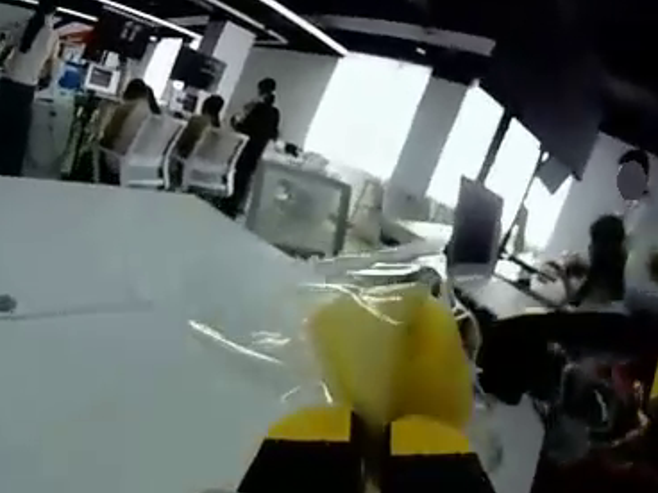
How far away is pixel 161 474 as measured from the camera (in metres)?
0.265

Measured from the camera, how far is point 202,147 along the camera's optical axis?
2614 mm

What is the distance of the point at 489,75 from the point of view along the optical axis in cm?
60.1

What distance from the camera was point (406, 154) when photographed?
14.581 feet

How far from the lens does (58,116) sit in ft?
7.137

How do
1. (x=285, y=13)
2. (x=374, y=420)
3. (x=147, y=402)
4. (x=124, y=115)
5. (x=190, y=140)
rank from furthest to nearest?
1. (x=285, y=13)
2. (x=190, y=140)
3. (x=124, y=115)
4. (x=147, y=402)
5. (x=374, y=420)

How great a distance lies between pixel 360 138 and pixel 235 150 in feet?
7.632

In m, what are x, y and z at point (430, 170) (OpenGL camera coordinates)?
(1.190, 0.897, -4.309)

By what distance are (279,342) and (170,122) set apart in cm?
216.0

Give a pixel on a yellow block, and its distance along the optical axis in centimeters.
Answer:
(390, 354), 11.0 centimeters

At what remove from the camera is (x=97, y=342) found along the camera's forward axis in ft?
1.246

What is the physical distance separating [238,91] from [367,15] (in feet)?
8.698

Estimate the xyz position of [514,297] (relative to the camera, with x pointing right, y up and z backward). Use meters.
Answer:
(0.479, -0.139, -0.899)

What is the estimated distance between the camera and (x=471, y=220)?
0.864 meters

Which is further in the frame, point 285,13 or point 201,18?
point 201,18

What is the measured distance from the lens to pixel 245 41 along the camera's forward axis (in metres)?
5.058

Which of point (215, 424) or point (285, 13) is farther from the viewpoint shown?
point (285, 13)

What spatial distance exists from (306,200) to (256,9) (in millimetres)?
4384
